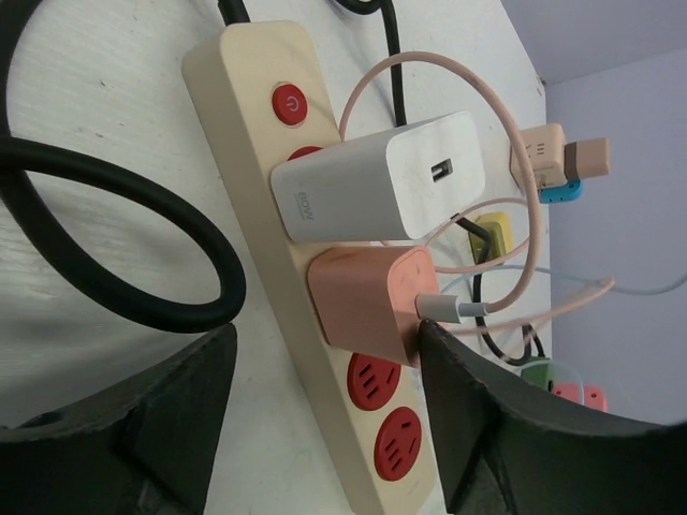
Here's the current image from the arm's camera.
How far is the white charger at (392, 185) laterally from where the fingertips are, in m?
Right 0.020 metres.
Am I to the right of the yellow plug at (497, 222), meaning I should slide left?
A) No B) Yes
A
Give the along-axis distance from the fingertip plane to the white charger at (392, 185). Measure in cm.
1.3 centimetres.
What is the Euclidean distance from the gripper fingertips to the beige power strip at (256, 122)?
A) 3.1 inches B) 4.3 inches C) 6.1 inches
A
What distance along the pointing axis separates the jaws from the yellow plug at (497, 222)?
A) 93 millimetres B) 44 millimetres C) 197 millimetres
C
